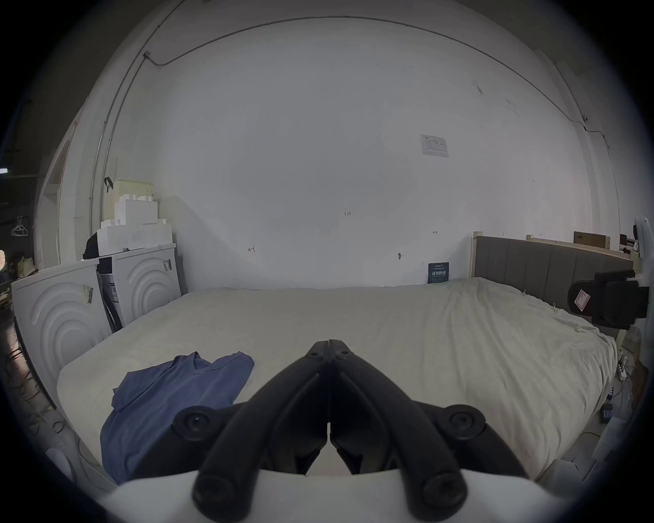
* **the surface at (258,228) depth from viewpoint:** 121 centimetres.
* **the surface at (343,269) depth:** 124 centimetres.
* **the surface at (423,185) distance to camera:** 115 centimetres.
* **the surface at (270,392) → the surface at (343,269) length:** 118 centimetres.
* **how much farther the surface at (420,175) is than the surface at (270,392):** 107 centimetres.
